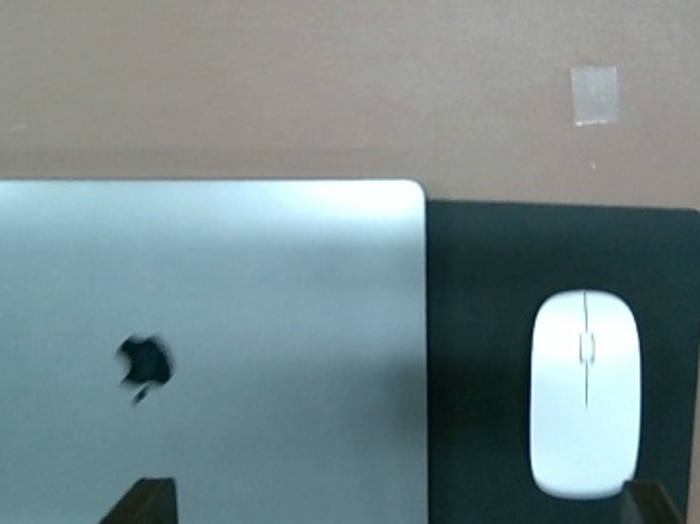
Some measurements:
Which way, and how far, should the hand shift sideways to be centered on the white mouse at pixel (586, 342), in cm? Answer in a sentence. Answer: It's 8.3 centimetres right.
If the gripper moves 10 centimetres in the direction it points, is it still short of the white mouse at pixel (586, 342), or not? Answer: yes
